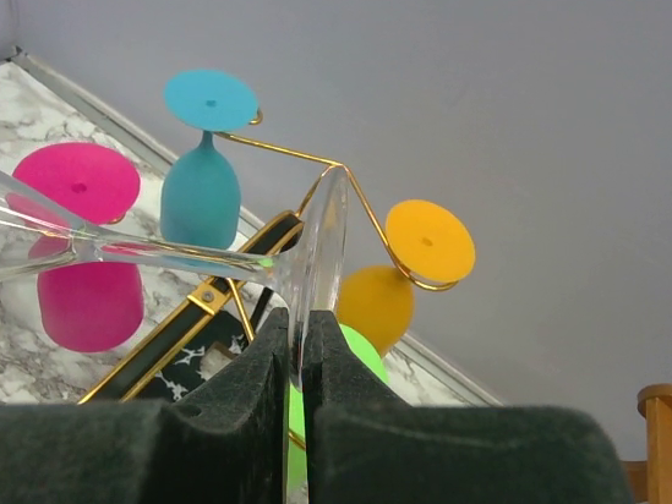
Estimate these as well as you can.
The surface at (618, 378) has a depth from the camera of 55.8 cm.
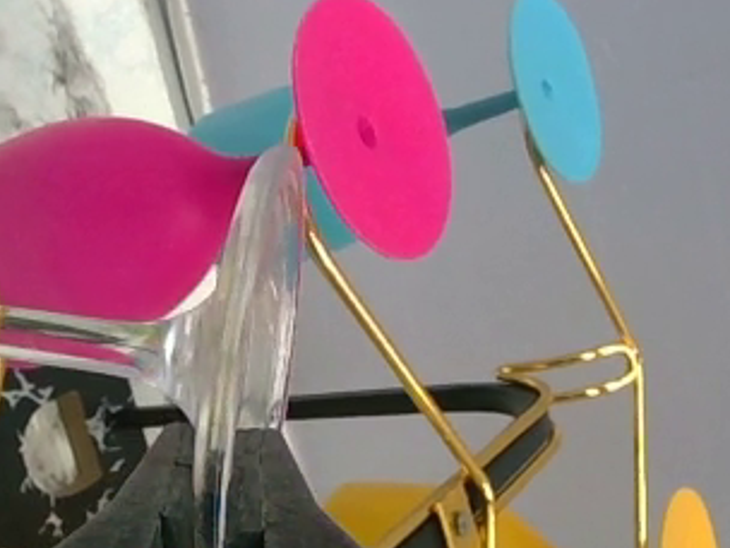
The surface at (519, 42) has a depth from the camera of 35.4 cm.
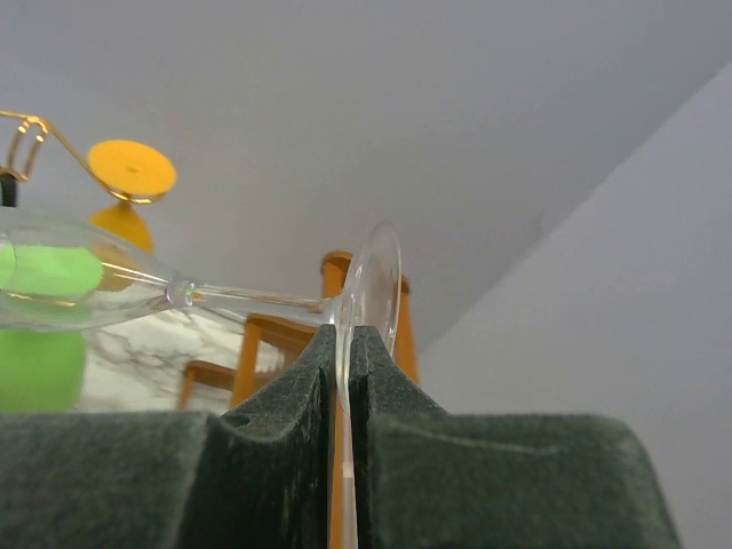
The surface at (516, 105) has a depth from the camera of 52.3 cm.
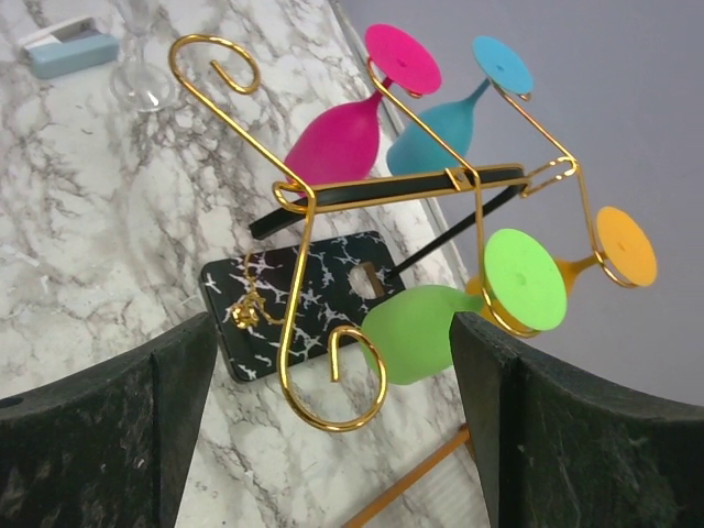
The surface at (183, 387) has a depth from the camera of 11.7 cm.
